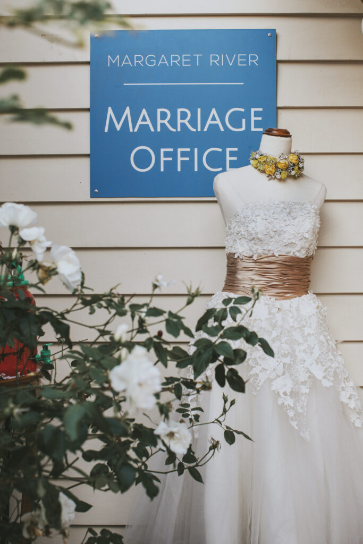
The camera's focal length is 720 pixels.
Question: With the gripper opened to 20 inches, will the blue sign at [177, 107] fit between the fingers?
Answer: no

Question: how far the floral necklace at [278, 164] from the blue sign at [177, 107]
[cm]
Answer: approximately 48.9 centimetres

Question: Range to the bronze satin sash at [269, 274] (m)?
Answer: approximately 2.214 metres

